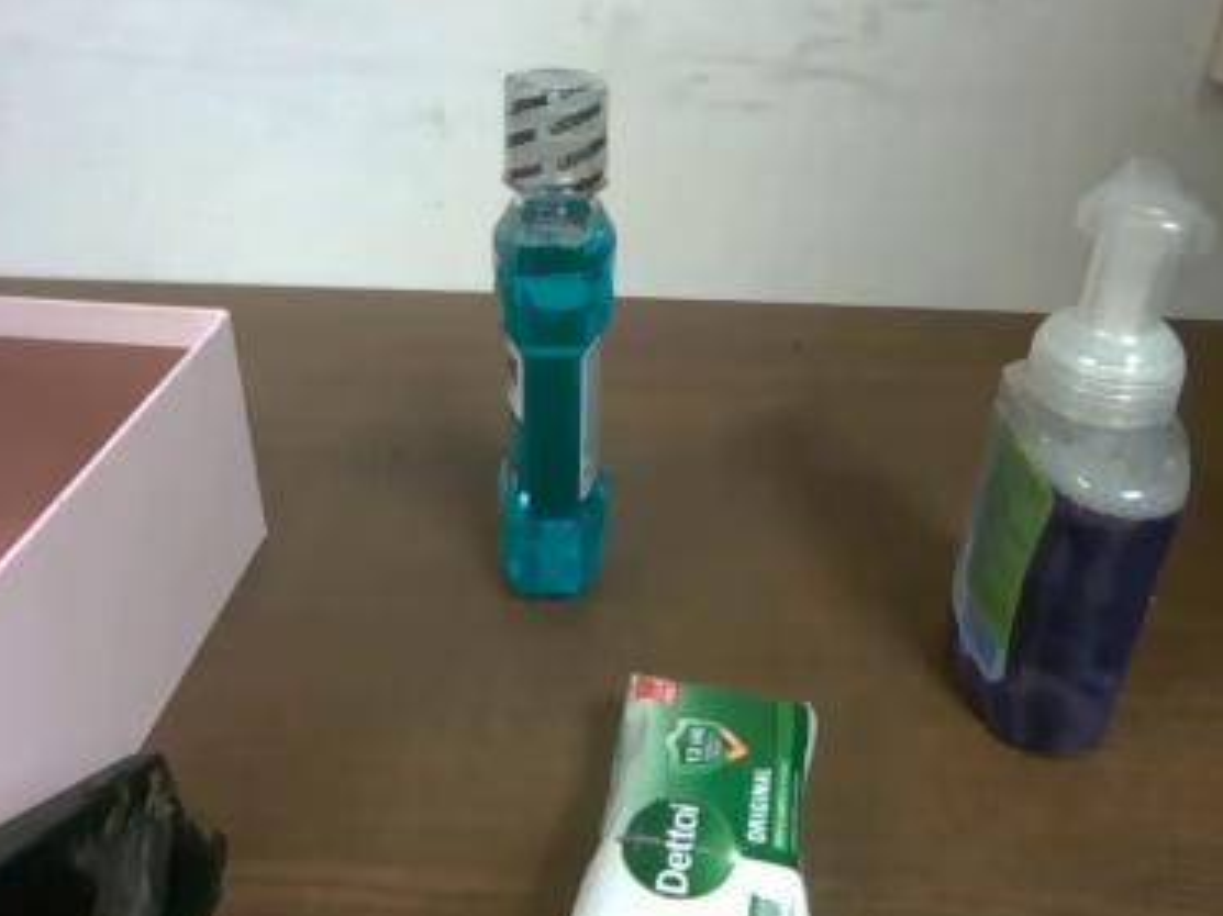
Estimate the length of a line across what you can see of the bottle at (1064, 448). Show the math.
Actual size: about 5.6 cm
Opposite edges: (993, 431), (1188, 479)
Apparent size = sqrt((1188 - 993)^2 + (479 - 431)^2) = 201 px
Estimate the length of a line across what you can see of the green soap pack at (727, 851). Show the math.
Actual size: about 4.8 cm
Opposite edges: (603, 830), (798, 864)
Apparent size = sqrt((798 - 603)^2 + (864 - 830)^2) = 198 px
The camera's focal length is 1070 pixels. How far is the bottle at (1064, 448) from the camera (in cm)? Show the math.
Depth = focal length * actual size / apparent size = 1070 * 5.6 / 201 = 29.8 cm
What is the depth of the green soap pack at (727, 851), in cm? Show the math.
Depth = focal length * actual size / apparent size = 1070 * 4.8 / 198 = 25.9 cm
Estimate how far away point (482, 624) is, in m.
0.371
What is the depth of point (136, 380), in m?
0.368
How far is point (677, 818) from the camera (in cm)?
26.2
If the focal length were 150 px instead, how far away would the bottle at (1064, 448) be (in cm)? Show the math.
Depth = focal length * actual size / apparent size = 150 * 5.6 / 201 = 4.2 cm
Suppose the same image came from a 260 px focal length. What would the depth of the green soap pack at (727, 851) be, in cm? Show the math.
Depth = focal length * actual size / apparent size = 260 * 4.8 / 198 = 6.3 cm
